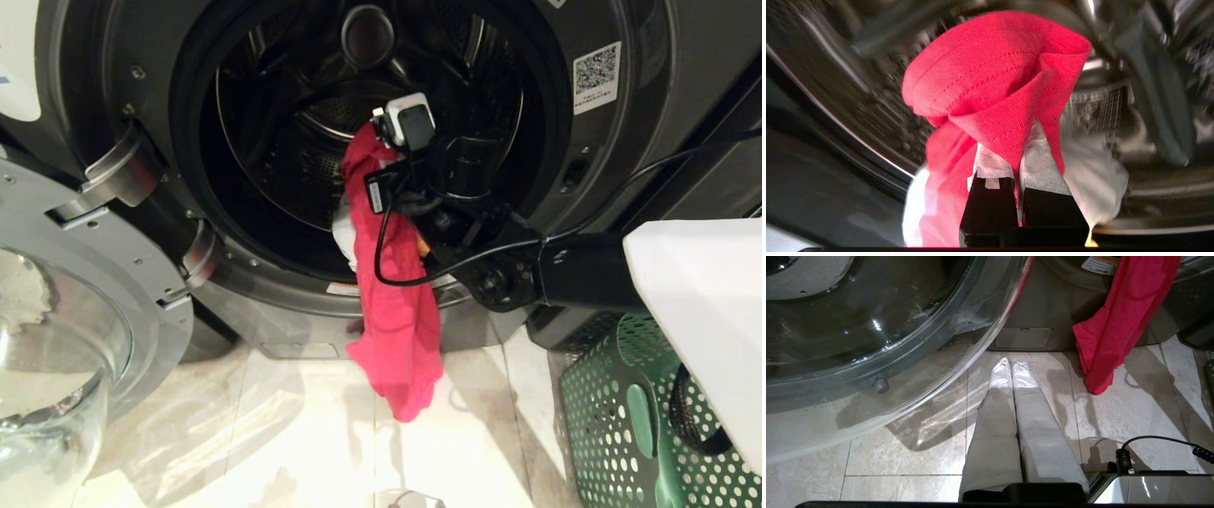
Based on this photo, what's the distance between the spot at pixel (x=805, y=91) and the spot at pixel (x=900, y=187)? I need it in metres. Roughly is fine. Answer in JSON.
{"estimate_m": 0.12}
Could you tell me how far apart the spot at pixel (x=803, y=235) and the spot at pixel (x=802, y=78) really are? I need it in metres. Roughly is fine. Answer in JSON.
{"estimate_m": 0.13}
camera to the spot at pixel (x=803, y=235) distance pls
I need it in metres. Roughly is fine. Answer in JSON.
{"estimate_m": 0.18}
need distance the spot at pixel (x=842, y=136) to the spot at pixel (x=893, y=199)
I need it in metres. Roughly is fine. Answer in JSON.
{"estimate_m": 0.08}
